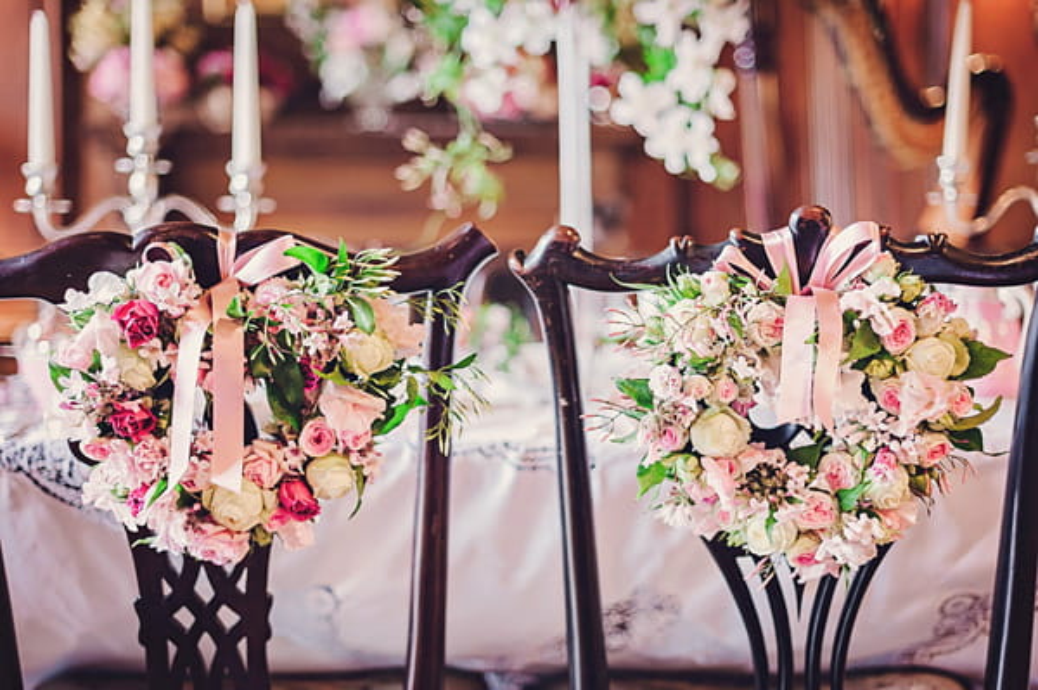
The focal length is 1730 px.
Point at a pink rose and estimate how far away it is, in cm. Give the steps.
Position in the image: (350, 408)
Opposite edges: (317, 402), (381, 415)
Apparent span = sqrt((381 - 317)^2 + (415 - 402)^2) = 65 px
Physical span ≈ 5.8 cm
Depth = focal length * physical span / apparent span = 1730 * 5.8 / 65 = 154.4 cm
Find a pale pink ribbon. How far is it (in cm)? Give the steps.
Position in the image: (224, 358)
Opposite edges: (172, 486), (234, 234)
Apparent span = sqrt((234 - 172)^2 + (486 - 234)^2) = 260 px
Physical span ≈ 22.8 cm
Depth = focal length * physical span / apparent span = 1730 * 22.8 / 260 = 151.7 cm
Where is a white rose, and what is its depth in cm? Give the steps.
Position in the image: (239, 505)
Opposite edges: (203, 504), (275, 505)
Apparent span = sqrt((275 - 203)^2 + (505 - 504)^2) = 72 px
Physical span ≈ 6.4 cm
Depth = focal length * physical span / apparent span = 1730 * 6.4 / 72 = 153.8 cm
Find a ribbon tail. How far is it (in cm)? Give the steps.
Position in the image: (227, 389)
Opposite edges: (225, 281), (230, 490)
Apparent span = sqrt((230 - 225)^2 + (490 - 281)^2) = 209 px
Physical span ≈ 18.3 cm
Depth = focal length * physical span / apparent span = 1730 * 18.3 / 209 = 151.5 cm
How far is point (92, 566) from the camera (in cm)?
193.0
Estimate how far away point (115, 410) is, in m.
1.529
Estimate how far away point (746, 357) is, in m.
1.584
